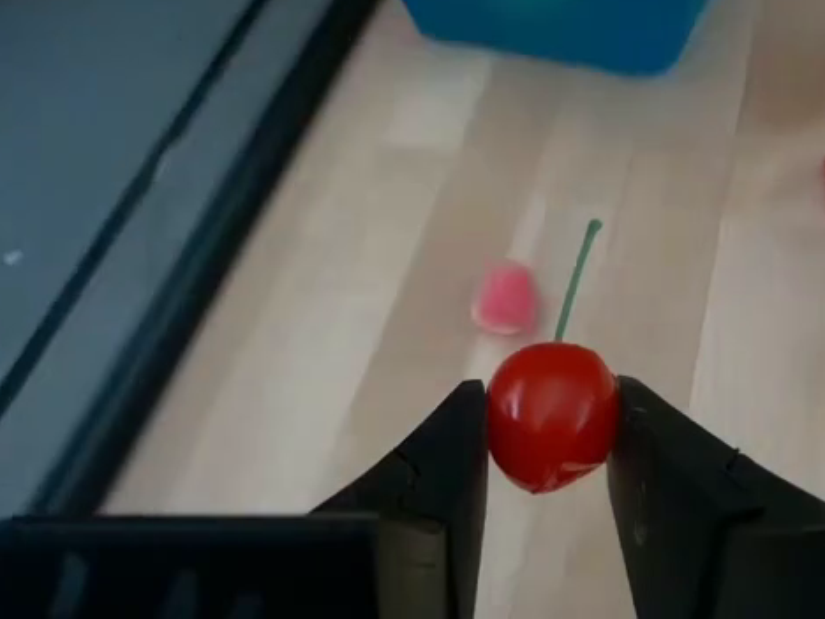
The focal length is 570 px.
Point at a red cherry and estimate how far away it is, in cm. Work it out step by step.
Pixel: (552, 388)
Endpoints: (553, 343), (553, 489)
Span in the image = 489 - 343 = 146 px
Physical span ≈ 2.4 cm
Distance from the camera = focal length · physical span / span in the image = 570 · 2.4 / 146 = 9.4 cm
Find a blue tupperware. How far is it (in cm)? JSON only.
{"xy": [616, 27], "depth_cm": 28.9}
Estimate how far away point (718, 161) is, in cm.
28.0
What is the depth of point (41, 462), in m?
0.25
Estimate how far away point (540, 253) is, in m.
0.28
